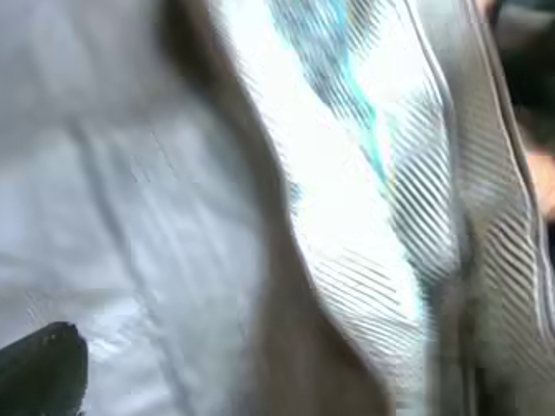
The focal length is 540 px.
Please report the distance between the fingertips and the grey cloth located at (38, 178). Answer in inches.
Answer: It measures 5.5in.
